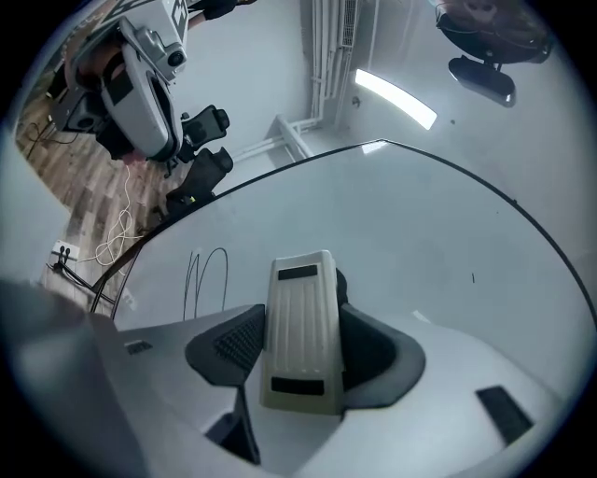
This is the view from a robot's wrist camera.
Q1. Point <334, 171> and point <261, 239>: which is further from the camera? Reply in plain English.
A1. Point <334, 171> is the more distant one.

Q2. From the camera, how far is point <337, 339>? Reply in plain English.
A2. 72 mm from the camera.

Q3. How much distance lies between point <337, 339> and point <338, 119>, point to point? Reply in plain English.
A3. roughly 3361 mm

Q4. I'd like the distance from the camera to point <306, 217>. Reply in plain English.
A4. Roughly 200 mm from the viewpoint.

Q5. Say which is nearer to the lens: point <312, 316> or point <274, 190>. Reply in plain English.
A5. point <312, 316>

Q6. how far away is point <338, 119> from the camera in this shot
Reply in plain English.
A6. 2288 mm or so.

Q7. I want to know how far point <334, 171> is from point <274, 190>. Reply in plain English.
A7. 134 mm

